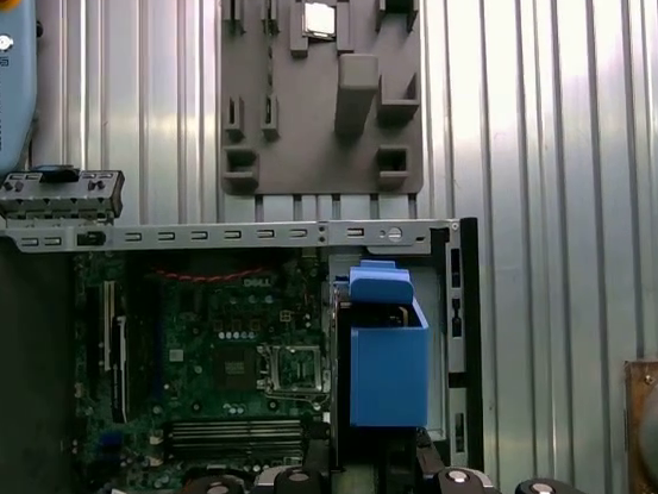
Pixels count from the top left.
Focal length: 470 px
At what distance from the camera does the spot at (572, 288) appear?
About 485 millimeters.
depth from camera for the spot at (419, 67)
About 487 millimeters.
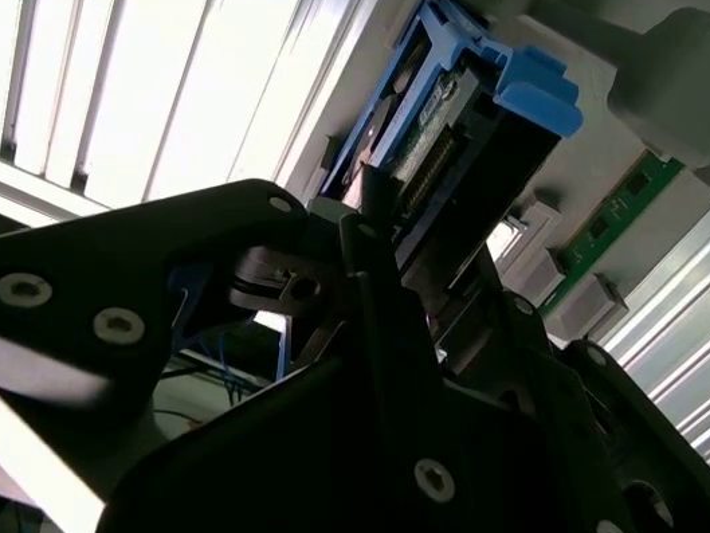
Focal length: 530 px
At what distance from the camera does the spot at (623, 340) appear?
About 339 millimeters.
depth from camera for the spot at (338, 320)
About 99 millimeters.
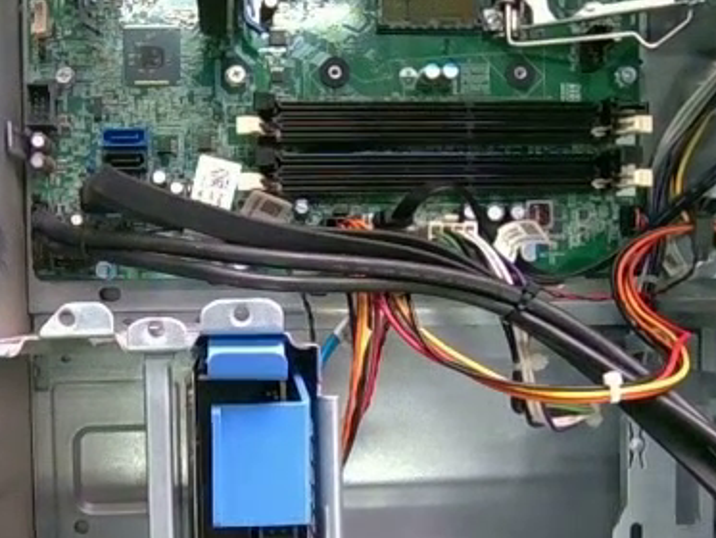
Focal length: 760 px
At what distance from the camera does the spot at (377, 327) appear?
About 250 millimeters.
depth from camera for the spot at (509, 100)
About 317 millimeters.
